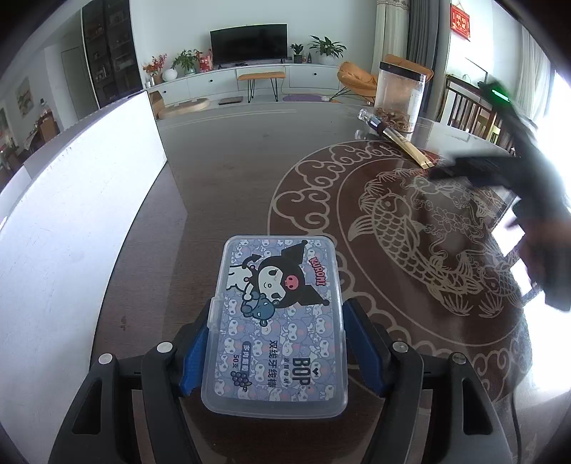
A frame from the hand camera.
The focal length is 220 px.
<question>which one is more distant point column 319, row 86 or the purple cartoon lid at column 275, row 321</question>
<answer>Point column 319, row 86.</answer>
